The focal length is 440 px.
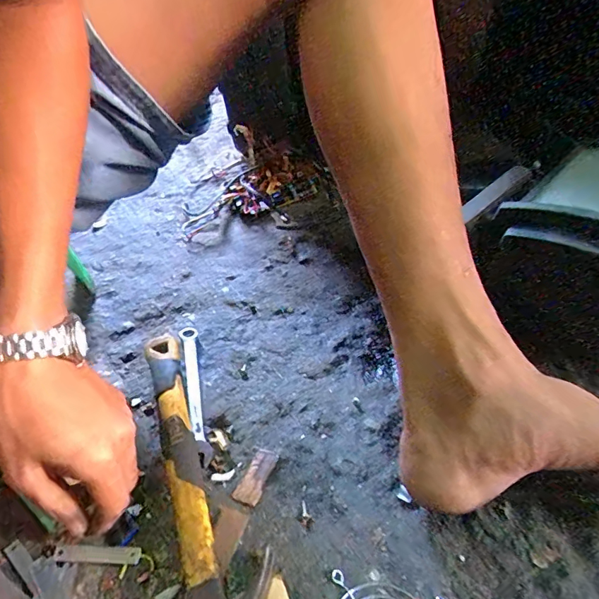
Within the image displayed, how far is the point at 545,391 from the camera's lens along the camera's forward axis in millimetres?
295

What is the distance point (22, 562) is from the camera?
0.33 metres

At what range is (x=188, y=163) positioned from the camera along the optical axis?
834 mm

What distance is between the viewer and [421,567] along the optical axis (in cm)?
31.1

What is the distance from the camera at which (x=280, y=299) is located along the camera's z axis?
21.38 inches

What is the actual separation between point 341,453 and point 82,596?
21.6 cm

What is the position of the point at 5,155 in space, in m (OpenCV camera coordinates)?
(-0.183, -0.090, 0.275)

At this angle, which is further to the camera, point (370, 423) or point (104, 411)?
point (370, 423)

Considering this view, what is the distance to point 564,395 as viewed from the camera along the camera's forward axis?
0.972 feet

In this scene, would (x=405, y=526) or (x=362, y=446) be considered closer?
(x=405, y=526)

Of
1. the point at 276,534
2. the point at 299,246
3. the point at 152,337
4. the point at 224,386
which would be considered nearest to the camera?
the point at 276,534

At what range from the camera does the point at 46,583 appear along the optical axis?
31.7 cm

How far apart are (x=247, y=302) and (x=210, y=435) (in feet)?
0.58

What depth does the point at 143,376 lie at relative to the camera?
46.9 centimetres

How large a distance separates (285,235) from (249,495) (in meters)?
0.38

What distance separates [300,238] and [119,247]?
27.0 cm

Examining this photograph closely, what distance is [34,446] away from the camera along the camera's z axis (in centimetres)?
27.3

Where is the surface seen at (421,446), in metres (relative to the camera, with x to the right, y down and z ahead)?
(0.087, 0.105, 0.315)

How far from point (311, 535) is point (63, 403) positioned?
201 millimetres

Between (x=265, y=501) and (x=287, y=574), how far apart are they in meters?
0.06

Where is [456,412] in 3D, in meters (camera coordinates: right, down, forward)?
(0.110, 0.079, 0.307)

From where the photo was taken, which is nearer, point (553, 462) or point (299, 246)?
point (553, 462)

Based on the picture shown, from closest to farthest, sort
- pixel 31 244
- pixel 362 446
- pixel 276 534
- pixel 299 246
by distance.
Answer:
pixel 31 244 → pixel 276 534 → pixel 362 446 → pixel 299 246
